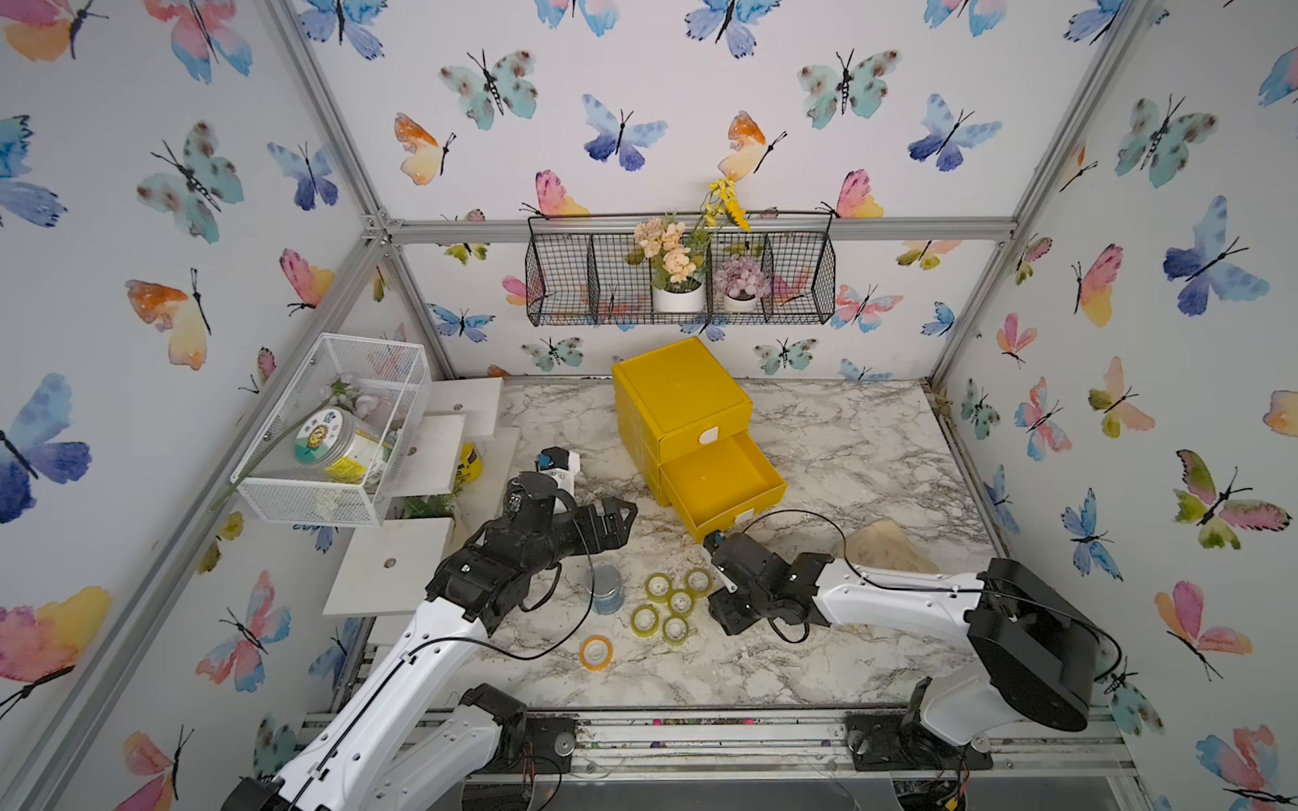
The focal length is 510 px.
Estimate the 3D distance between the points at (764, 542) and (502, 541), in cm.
55.2
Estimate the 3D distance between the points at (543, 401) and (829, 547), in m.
0.709
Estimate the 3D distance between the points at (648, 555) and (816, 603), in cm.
41.4
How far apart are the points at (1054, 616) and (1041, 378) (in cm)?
60.2
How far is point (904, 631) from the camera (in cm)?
53.8
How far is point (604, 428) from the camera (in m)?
1.146
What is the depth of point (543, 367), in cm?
125.7
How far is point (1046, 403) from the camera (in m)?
0.911
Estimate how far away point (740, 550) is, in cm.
67.4
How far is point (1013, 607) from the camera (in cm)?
49.2
